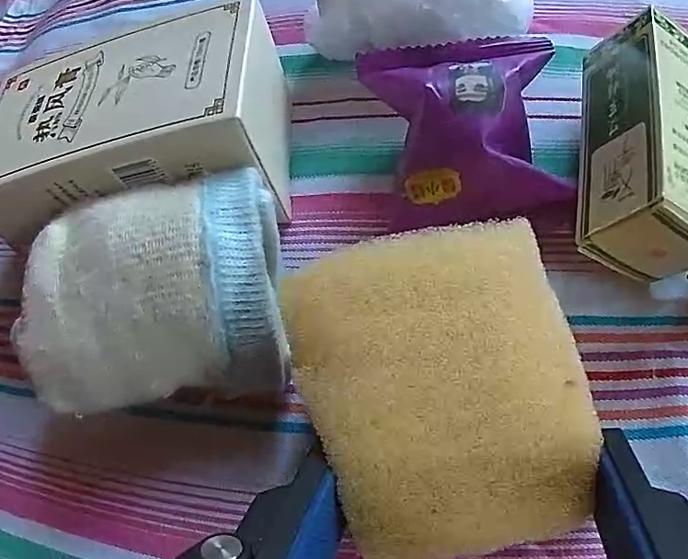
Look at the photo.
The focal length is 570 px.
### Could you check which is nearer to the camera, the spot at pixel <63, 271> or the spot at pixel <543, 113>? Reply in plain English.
The spot at pixel <63, 271> is closer to the camera.

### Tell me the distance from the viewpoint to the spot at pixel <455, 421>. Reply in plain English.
It's 10.4 cm away.

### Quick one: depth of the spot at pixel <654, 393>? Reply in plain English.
12.8 cm or so.

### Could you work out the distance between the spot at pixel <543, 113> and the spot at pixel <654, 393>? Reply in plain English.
Roughly 9.7 cm in a straight line.

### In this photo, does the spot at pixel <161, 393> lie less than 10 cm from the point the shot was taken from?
Nope.

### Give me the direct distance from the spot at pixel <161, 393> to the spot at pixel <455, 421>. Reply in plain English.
Roughly 7.4 cm.

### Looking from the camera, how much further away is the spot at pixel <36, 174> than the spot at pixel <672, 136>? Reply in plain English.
Roughly 2.4 cm farther from the camera.

